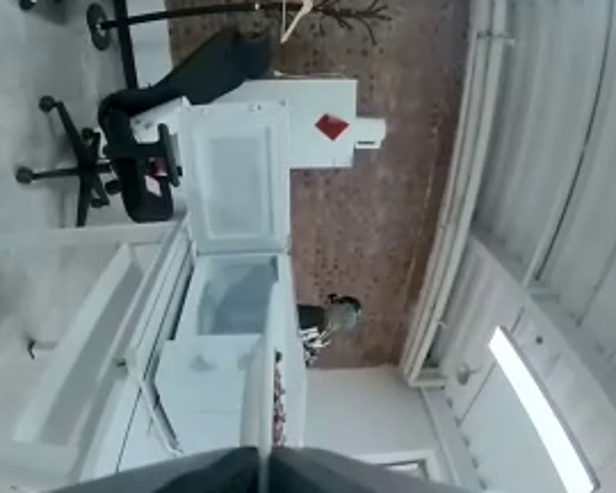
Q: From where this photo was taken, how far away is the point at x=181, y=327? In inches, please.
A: 22.7in
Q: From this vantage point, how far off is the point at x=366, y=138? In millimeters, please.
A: 1950mm
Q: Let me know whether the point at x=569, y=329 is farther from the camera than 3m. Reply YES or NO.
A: NO
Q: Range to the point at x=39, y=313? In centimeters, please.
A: 102.0cm
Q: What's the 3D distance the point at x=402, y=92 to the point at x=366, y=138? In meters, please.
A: 0.629m
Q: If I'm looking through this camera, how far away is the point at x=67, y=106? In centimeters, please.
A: 126.7cm
